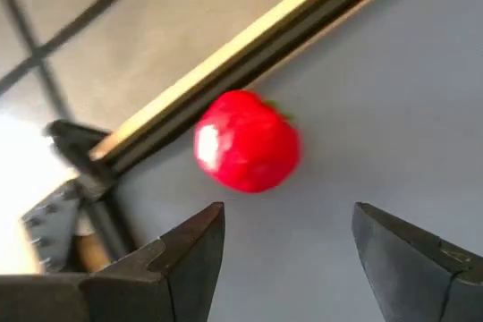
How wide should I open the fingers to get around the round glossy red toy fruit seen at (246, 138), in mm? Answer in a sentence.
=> The round glossy red toy fruit seen at (246, 138) measures 67 mm across.
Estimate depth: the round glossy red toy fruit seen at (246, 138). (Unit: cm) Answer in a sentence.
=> The camera sees the round glossy red toy fruit seen at (246, 138) at a depth of 17.6 cm.
